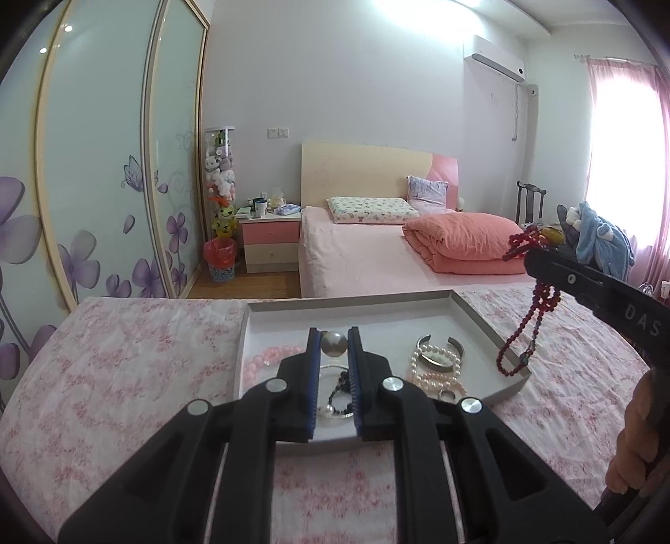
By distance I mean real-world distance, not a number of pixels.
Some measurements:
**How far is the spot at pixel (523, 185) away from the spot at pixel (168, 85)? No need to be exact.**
Around 308 centimetres, point to point.

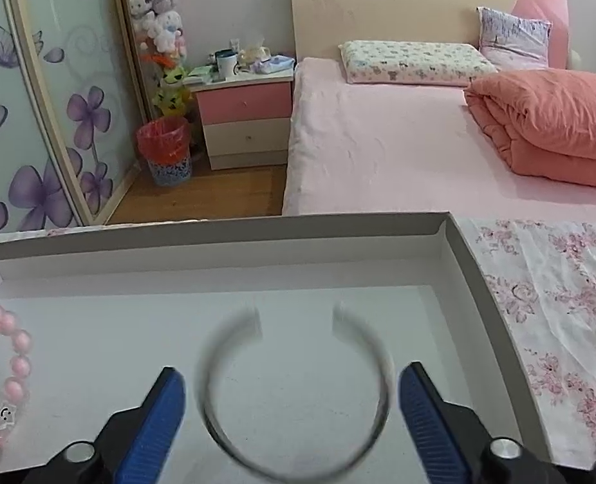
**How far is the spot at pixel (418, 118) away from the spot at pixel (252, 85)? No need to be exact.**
Around 81 centimetres, point to point.

